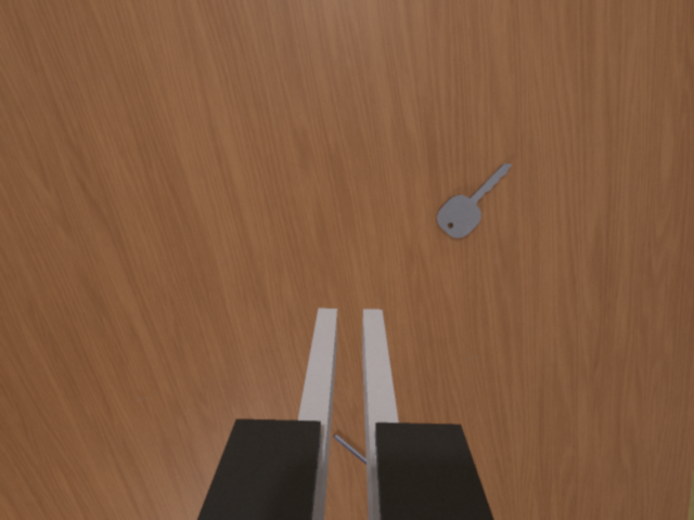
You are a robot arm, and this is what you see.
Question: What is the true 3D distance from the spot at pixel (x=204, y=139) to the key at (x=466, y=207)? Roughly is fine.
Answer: 18 centimeters

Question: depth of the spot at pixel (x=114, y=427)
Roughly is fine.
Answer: 31 centimeters

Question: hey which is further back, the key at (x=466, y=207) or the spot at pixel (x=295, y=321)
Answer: The spot at pixel (x=295, y=321)

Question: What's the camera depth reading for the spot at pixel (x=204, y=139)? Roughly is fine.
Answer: 23 centimeters

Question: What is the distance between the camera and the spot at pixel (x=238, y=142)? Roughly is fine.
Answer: 23 centimeters

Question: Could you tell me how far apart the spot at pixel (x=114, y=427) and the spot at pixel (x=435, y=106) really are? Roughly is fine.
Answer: 37 centimeters

